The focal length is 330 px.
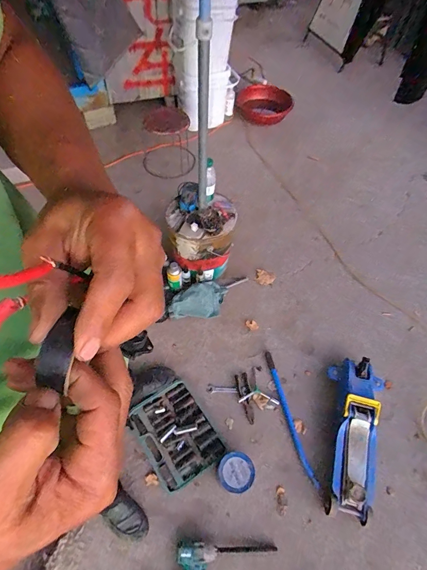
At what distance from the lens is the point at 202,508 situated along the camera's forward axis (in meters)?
1.063

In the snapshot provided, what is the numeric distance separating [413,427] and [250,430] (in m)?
0.612

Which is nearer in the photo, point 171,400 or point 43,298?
point 43,298

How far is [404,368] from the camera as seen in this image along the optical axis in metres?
1.332

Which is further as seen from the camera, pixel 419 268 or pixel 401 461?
pixel 419 268

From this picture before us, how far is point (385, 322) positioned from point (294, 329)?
0.408m

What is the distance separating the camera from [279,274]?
158.3 cm

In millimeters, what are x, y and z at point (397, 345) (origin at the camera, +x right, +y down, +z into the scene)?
(778, 258, 1392)

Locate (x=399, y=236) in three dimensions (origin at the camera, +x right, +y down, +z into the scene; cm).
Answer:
(97.6, -25.0, 174.7)

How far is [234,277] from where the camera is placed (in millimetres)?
1609

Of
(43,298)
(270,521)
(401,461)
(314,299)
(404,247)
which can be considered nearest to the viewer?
(43,298)

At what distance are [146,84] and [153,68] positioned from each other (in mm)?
104

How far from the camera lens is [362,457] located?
42.63 inches

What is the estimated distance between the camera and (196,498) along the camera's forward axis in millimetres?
1080

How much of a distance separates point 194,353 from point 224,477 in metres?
0.470

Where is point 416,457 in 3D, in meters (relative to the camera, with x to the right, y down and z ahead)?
(0.729, 0.622, 1.167)

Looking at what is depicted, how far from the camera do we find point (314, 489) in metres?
1.087

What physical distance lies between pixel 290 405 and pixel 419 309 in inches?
30.25

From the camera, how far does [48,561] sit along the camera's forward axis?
37.05 inches

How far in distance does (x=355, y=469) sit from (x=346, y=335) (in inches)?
21.09

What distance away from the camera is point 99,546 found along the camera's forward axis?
973mm

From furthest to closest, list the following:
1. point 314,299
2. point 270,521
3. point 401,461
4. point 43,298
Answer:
point 314,299 > point 401,461 > point 270,521 > point 43,298

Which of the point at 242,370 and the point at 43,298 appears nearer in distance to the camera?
the point at 43,298
